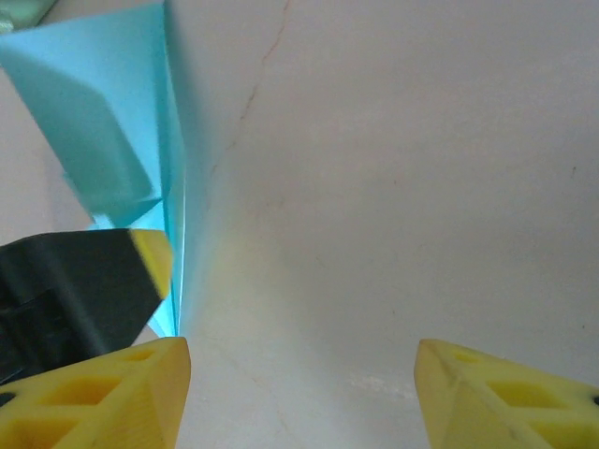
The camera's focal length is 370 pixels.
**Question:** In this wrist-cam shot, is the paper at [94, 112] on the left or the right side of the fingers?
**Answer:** left

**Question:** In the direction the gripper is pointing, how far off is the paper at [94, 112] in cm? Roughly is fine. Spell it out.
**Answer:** twelve centimetres

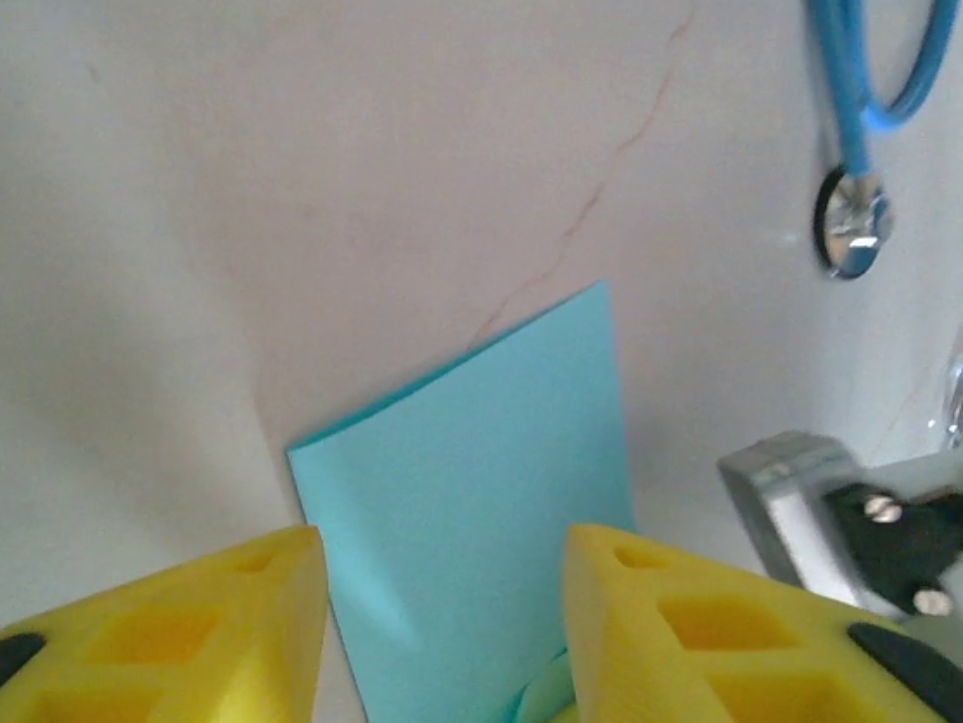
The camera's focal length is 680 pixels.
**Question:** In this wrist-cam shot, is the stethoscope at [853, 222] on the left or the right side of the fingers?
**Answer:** right

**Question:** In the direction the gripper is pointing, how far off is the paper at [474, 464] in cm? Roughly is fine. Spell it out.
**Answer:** six centimetres

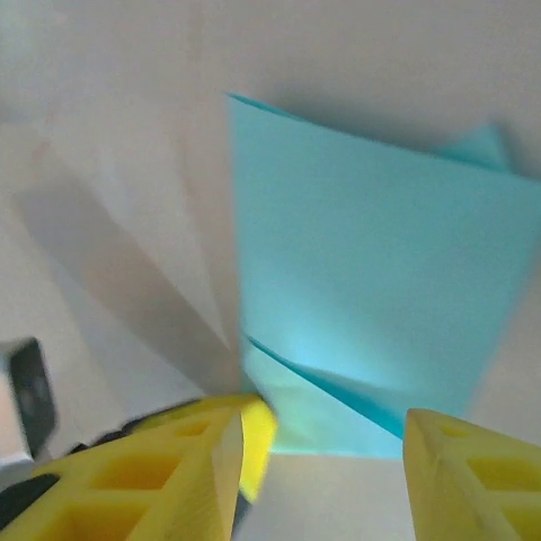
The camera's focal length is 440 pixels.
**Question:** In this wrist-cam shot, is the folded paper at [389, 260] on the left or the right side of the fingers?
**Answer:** right

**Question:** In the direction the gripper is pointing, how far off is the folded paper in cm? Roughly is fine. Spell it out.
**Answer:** six centimetres

